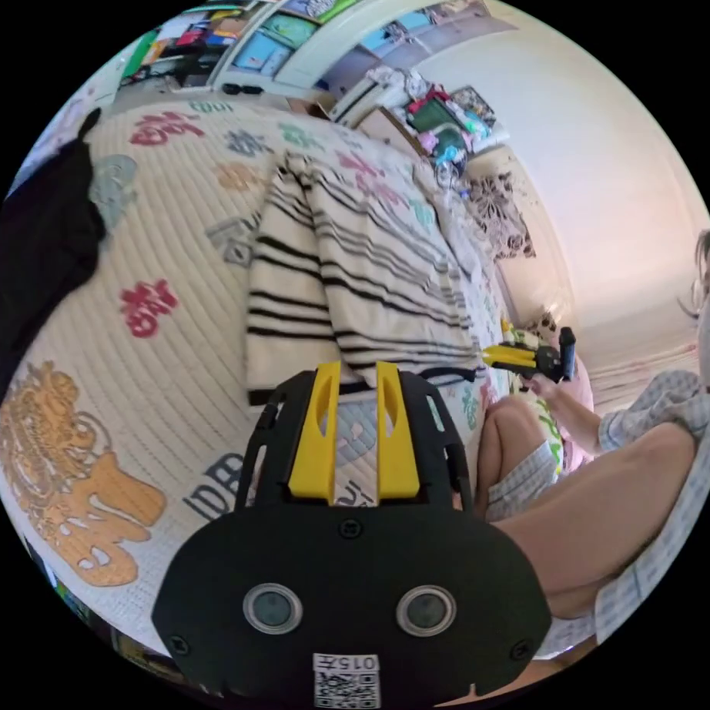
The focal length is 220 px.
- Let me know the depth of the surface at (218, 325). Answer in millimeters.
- ~168 mm
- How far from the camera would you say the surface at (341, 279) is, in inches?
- ~9.6 in
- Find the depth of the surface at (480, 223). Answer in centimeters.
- ~116.6 cm
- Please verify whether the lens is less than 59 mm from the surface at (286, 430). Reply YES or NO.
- NO
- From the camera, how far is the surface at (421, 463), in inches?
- ~2.6 in
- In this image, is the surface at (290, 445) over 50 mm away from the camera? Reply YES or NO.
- YES
